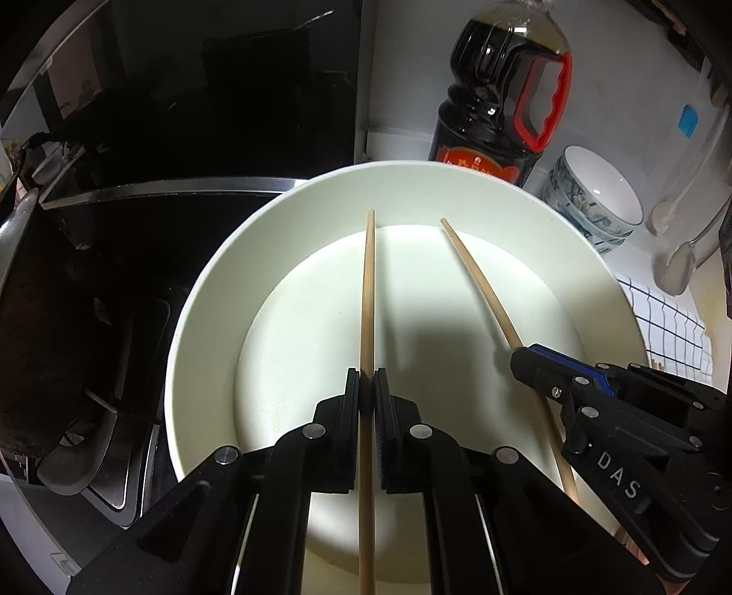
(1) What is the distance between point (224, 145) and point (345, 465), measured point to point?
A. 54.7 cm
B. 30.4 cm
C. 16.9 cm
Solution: B. 30.4 cm
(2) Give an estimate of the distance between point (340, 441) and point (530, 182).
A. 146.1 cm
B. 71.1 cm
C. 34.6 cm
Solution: C. 34.6 cm
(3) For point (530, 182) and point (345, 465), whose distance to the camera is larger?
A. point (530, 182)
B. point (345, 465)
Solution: A. point (530, 182)
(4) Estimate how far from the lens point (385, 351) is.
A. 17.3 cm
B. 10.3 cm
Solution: A. 17.3 cm
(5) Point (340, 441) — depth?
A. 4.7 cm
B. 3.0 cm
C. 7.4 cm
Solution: C. 7.4 cm
